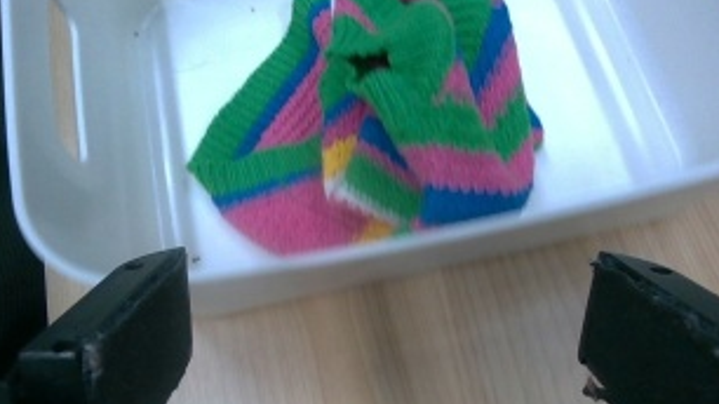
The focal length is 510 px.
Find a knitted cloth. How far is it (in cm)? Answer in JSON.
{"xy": [379, 111], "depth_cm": 17.9}
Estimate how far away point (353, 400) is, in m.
0.219
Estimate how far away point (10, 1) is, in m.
0.172
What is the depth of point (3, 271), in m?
0.260
